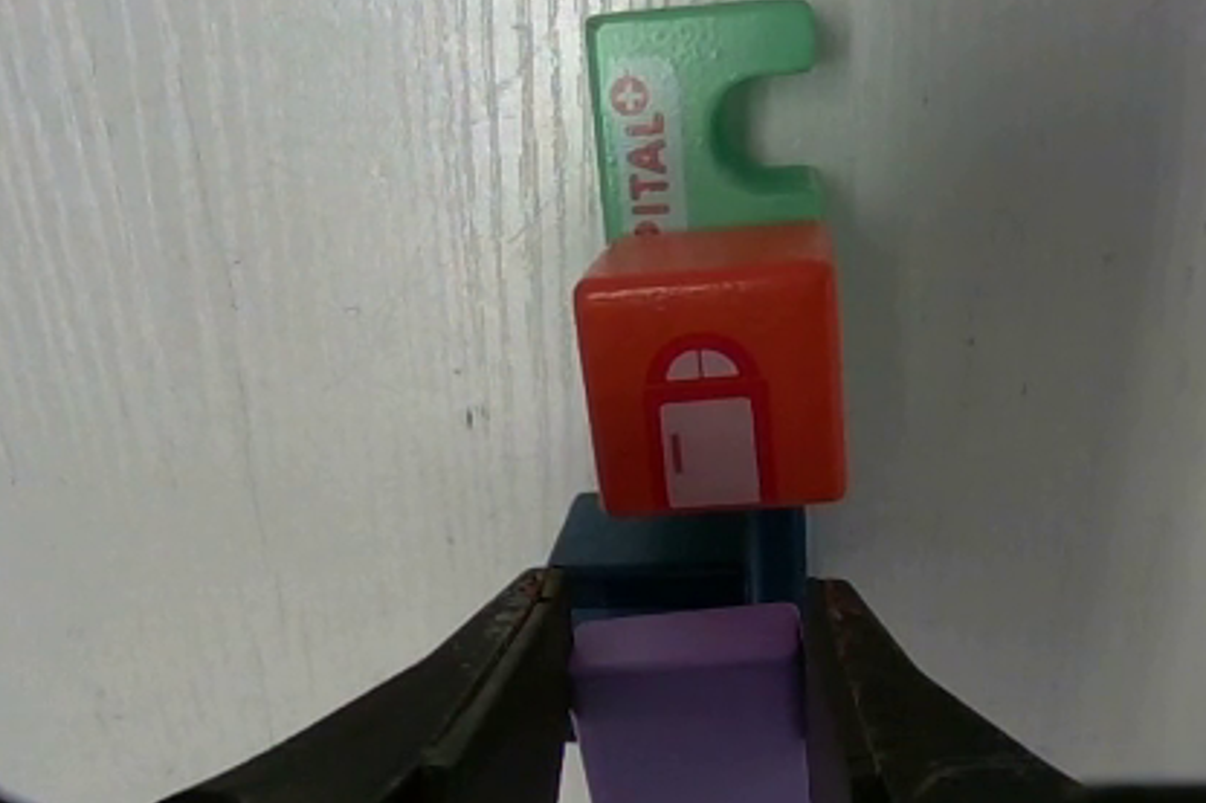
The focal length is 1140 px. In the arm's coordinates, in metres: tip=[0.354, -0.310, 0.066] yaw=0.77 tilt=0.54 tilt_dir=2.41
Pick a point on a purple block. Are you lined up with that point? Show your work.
Purple block: pixel (688, 697)
Going straight down, the gripper lands at: (688, 602)
Offset right in the image ≈ 0.001 m
Offset up in the image ≈ -0.008 m
Image right, in the arm's axes = (cos(yaw), sin(yaw)) = (cos(0.77), sin(0.77)) = (0.718, 0.696)
Image up, in the arm's axes = (-sin(yaw), cos(yaw)) = (-0.696, 0.718)
Move = offset right × image right + offset up × image up = 0.001 × (0.718, 0.696) + (-0.008) × (-0.696, 0.718) = (0.006, -0.005) m
Goal = tip + move = (0.354, -0.310) + (0.006, -0.005) = (0.360, -0.315) m
Distance to move = √(0.006² + (-0.005)²) = 0.008 m
Lined up (within 0.02 m)? 0.008 < 0.02, so yes
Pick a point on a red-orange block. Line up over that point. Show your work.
Red-orange block: pixel (708, 331)
Going straight down, the gripper lands at: (688, 602)
Offset right in the image ≈ 0.004 m
Offset up in the image ≈ 0.038 m
Image right, in the arm's axes = (cos(yaw), sin(yaw)) = (cos(0.77), sin(0.77)) = (0.718, 0.696)
Image up, in the arm's axes = (-sin(yaw), cos(yaw)) = (-0.696, 0.718)
Move = offset right × image right + offset up × image up = 0.004 × (0.718, 0.696) + 0.038 × (-0.696, 0.718) = (-0.024, 0.030) m
Goal = tip + move = (0.354, -0.310) + (-0.024, 0.030) = (0.330, -0.280) m
Distance to move = √((-0.024)² + 0.030²) = 0.038 m
Lined up before the move (within 0.02 m)? 0.038 ≥ 0.02, so no
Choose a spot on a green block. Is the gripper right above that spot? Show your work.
Green block: pixel (671, 71)
Going straight down, the gripper lands at: (688, 602)
Offset right in the image ≈ -0.002 m
Offset up in the image ≈ 0.066 m
Image right, in the arm's axes = (cos(yaw), sin(yaw)) = (cos(0.77), sin(0.77)) = (0.718, 0.696)
Image up, in the arm's axes = (-sin(yaw), cos(yaw)) = (-0.696, 0.718)
Move = offset right × image right + offset up × image up = -0.002 × (0.718, 0.696) + 0.066 × (-0.696, 0.718) = (-0.047, 0.046) m
Goal = tip + move = (0.354, -0.310) + (-0.047, 0.046) = (0.307, -0.264) m
Distance to move = √((-0.047)² + 0.046²) = 0.066 m
Lined up (within 0.02 m)? 0.066 ≥ 0.02, so no
